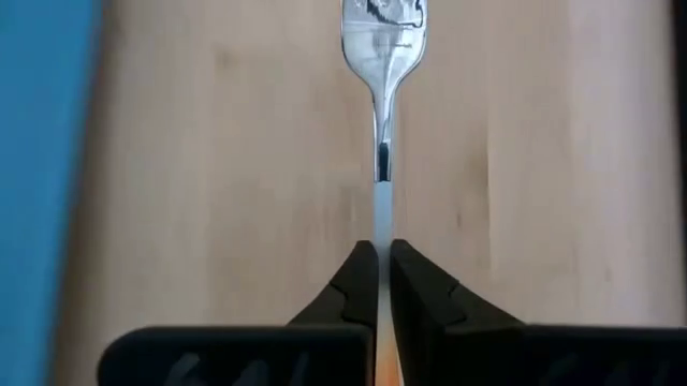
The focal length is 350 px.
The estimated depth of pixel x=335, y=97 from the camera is 177 mm.
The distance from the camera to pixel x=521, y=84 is 187 mm.
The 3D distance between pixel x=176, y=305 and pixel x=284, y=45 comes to 138 mm.
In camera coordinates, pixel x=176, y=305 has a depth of 163 mm.
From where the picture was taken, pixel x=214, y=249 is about 166 mm away.
